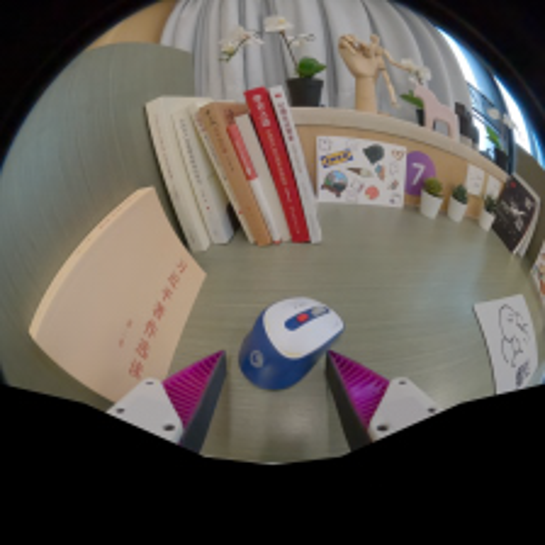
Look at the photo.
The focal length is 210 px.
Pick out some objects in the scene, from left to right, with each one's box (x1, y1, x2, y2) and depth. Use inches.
beige book: [29, 187, 204, 401], 5.8 in
white book: [146, 97, 209, 253], 9.2 in
white book: [173, 97, 234, 243], 11.7 in
white book: [187, 97, 255, 243], 7.7 in
brown book: [200, 102, 272, 246], 8.1 in
white book: [236, 114, 292, 241], 8.7 in
blue and white mouse: [238, 297, 343, 389], 6.8 in
red book: [243, 88, 309, 243], 8.1 in
white book: [268, 85, 321, 243], 7.8 in
sticker sheet: [316, 136, 406, 207], 15.5 in
small potted plant: [421, 178, 443, 219], 14.0 in

